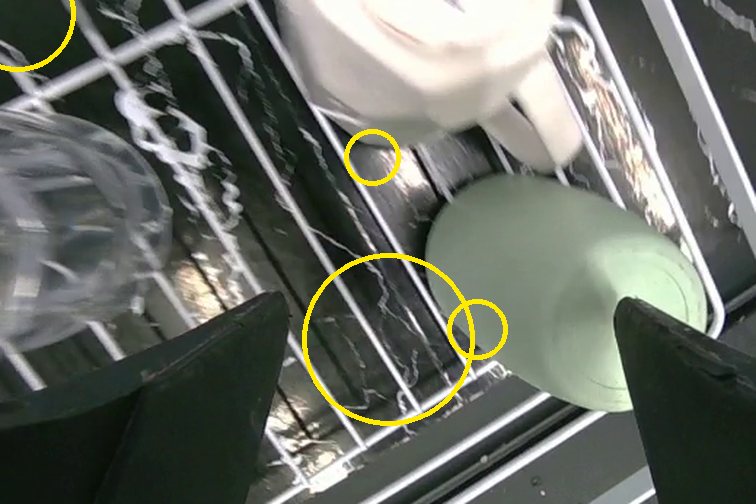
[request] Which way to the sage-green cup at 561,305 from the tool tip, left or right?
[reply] right
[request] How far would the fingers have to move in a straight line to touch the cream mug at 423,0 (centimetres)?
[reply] 7.6 cm
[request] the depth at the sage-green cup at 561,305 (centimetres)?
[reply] 15.4 cm
